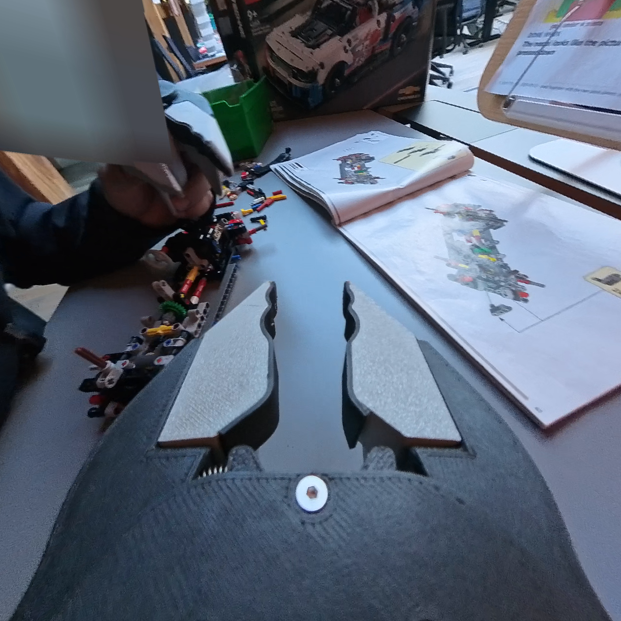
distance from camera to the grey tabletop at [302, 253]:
0.301 m
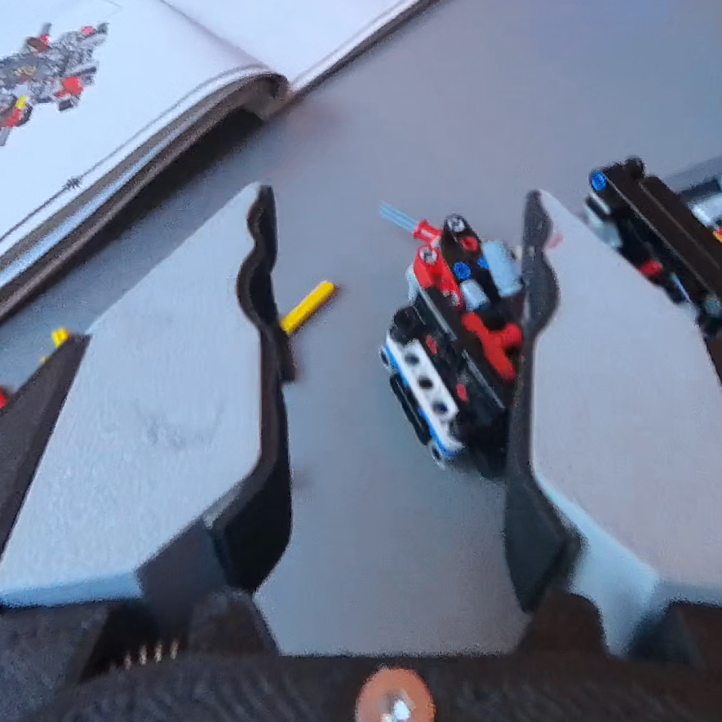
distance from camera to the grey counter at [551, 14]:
0.314 m
